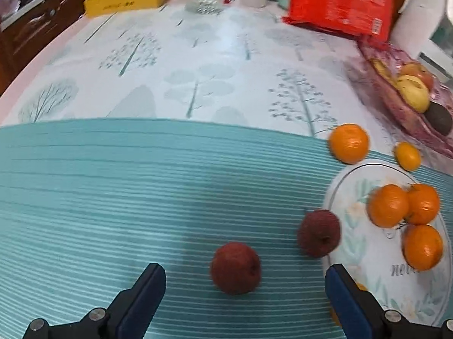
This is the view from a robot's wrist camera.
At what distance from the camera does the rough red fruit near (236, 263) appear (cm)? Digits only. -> 13.4
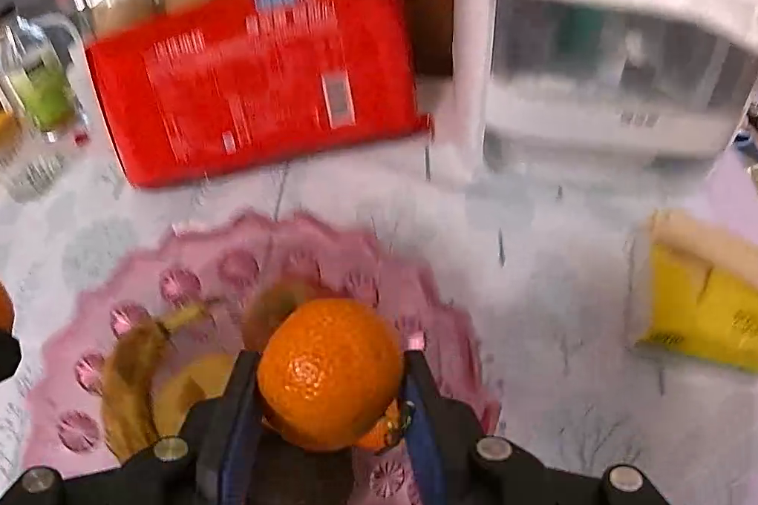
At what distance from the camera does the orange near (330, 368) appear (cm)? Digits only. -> 9.8
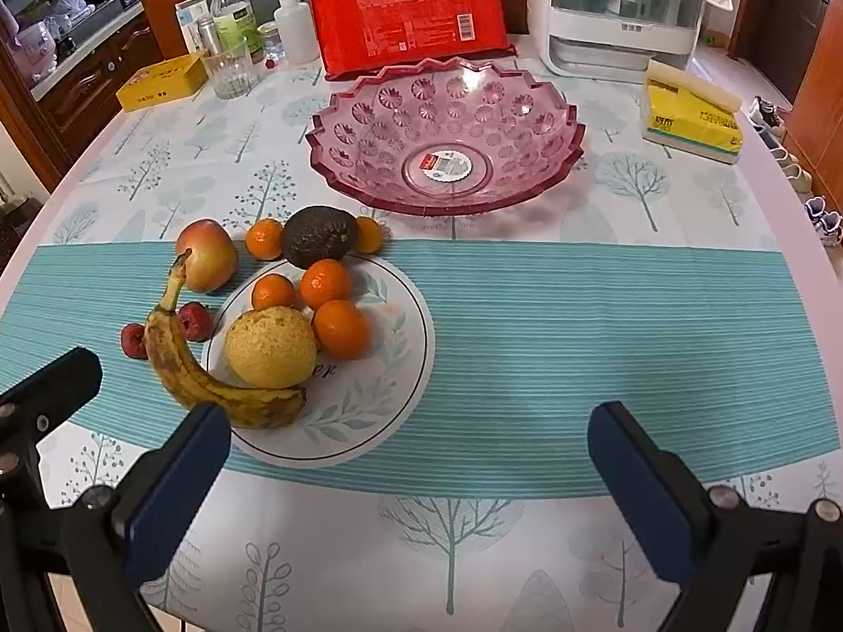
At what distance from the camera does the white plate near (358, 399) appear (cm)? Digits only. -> 32.1
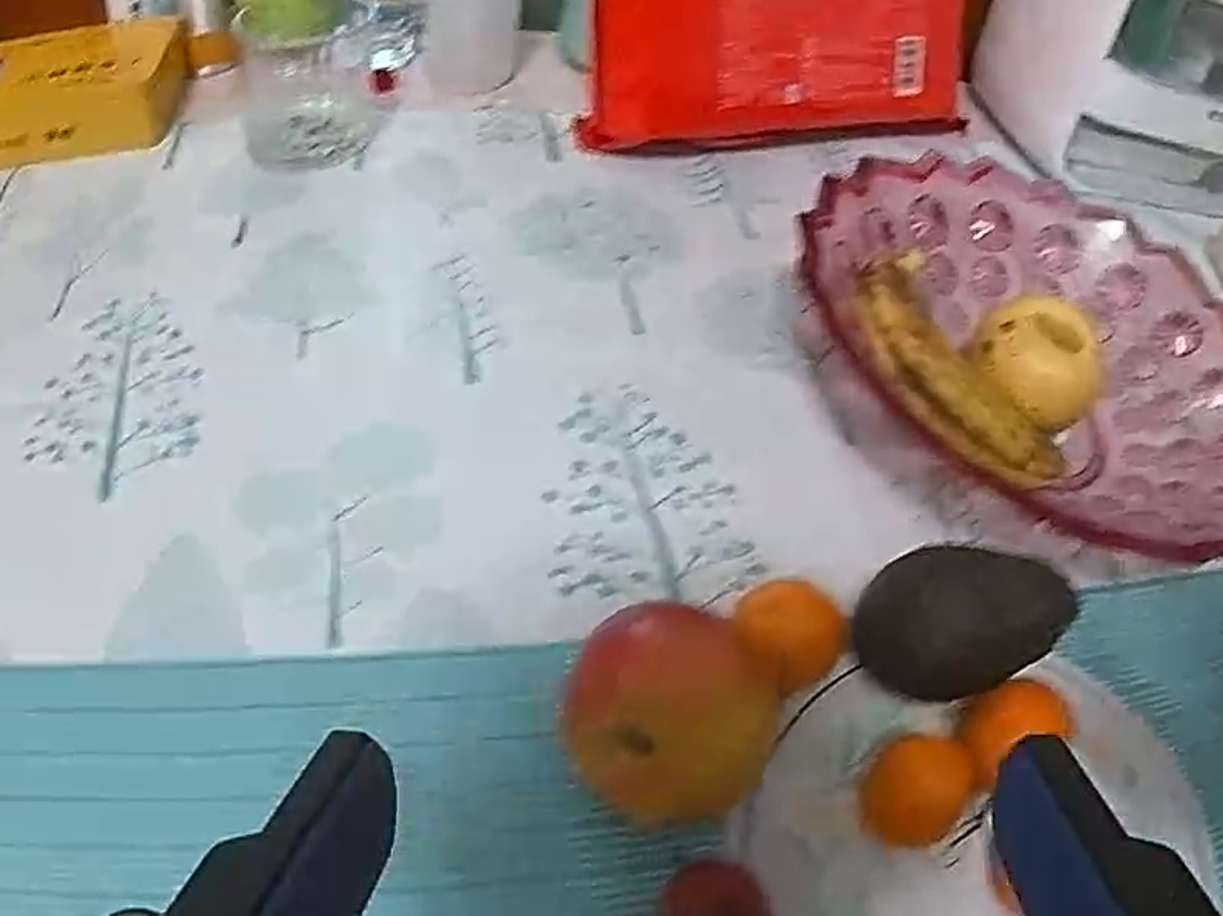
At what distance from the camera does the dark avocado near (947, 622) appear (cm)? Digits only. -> 31.1
